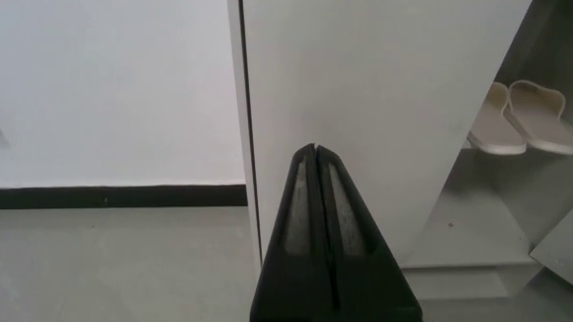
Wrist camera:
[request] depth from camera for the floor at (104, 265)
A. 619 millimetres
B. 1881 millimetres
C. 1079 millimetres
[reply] A. 619 millimetres
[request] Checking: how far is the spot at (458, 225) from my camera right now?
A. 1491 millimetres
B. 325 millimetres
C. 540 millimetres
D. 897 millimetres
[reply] C. 540 millimetres
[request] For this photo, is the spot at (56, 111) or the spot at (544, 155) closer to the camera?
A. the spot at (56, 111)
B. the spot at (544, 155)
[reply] B. the spot at (544, 155)
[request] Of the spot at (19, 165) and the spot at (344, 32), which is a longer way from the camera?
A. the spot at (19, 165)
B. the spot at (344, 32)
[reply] A. the spot at (19, 165)
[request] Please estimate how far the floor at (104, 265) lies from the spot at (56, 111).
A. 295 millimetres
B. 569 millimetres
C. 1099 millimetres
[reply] A. 295 millimetres
